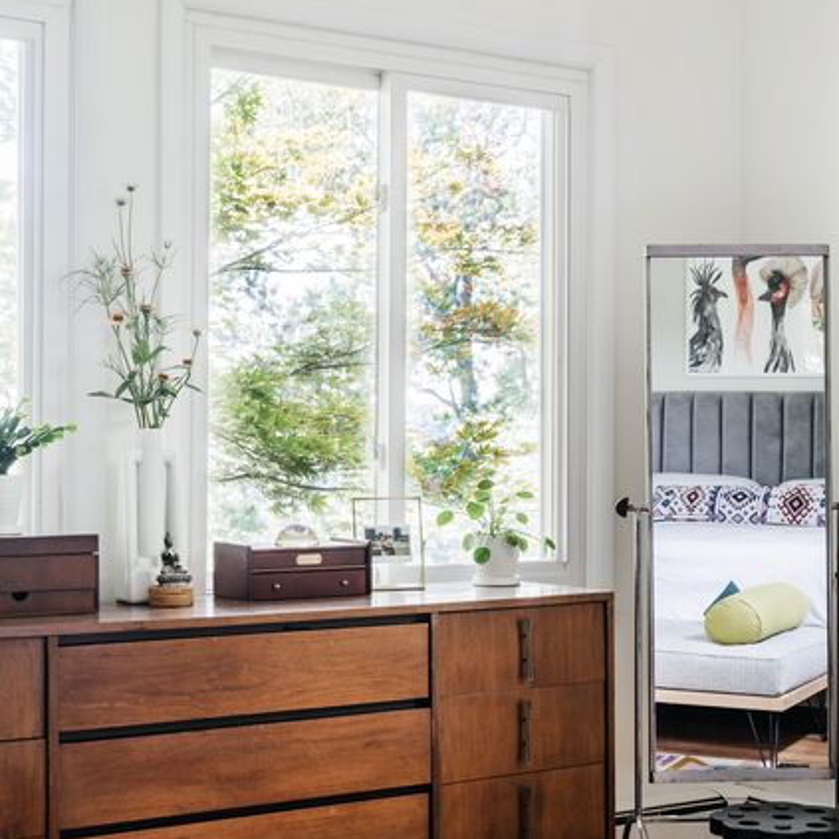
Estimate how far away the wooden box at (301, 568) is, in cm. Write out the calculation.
Opposite edges: (213, 572), (371, 572)
True size ≈ 35.7 cm
Apparent size = 371 - 213 = 158 px
Focal length ≈ 1570 px
Distance from the camera = focal length · true size / apparent size = 1570 · 35.7 / 158 = 354.7 cm
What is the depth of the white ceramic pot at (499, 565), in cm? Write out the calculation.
Opposite edges: (496, 536), (496, 588)
True size ≈ 13.2 cm
Apparent size = 588 - 536 = 52 px
Distance from the camera = focal length · true size / apparent size = 1570 · 13.2 / 52 = 398.5 cm
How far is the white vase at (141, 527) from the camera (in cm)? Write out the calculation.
Opposite edges: (143, 429), (139, 603)
True size ≈ 38.6 cm
Apparent size = √((143 - 139)² + (603 - 429)²) = 174 px
Distance from the camera = focal length · true size / apparent size = 1570 · 38.6 / 174 = 348.3 cm
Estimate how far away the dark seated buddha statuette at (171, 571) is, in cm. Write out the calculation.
Opposite edges: (167, 532), (166, 609)
True size ≈ 16.5 cm
Apparent size = √((167 - 166)² + (609 - 532)²) = 77 px
Distance from the camera = focal length · true size / apparent size = 1570 · 16.5 / 77 = 336.4 cm
